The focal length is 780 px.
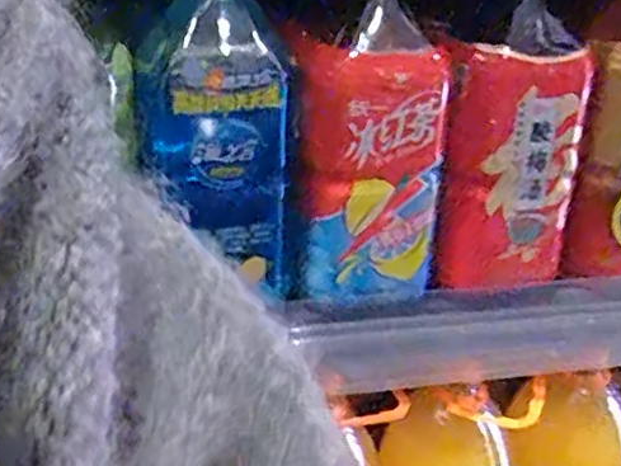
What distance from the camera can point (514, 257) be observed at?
1.608 feet

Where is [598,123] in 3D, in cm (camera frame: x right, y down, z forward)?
(17.4, -6.6, 47.1)

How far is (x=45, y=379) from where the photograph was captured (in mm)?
181

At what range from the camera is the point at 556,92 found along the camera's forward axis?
46.0cm

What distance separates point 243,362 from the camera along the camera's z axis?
0.751 ft

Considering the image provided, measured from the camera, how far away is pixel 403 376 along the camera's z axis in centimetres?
49.3

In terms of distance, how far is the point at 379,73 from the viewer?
450mm

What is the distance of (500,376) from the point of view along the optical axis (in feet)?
1.67

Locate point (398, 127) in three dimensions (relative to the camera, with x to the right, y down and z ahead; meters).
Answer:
(0.049, -0.059, 0.434)

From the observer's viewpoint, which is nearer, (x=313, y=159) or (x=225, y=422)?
(x=225, y=422)

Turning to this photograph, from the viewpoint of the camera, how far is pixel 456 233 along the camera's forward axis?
478mm

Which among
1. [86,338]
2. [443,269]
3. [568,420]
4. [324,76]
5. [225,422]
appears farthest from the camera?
[568,420]

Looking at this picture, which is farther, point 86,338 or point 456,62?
point 456,62

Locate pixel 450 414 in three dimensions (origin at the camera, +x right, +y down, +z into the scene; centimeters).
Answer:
(9.2, 11.9, 52.1)

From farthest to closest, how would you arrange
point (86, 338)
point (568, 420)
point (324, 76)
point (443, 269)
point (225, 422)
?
point (568, 420)
point (443, 269)
point (324, 76)
point (225, 422)
point (86, 338)

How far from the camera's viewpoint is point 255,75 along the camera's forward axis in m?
0.41

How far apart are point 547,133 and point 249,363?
0.30 metres

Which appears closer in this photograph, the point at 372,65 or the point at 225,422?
the point at 225,422

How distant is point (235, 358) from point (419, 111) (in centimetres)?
24.2

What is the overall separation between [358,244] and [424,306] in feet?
0.21

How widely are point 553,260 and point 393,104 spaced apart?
0.16m

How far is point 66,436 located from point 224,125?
25.6 centimetres

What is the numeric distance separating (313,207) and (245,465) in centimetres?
24.0
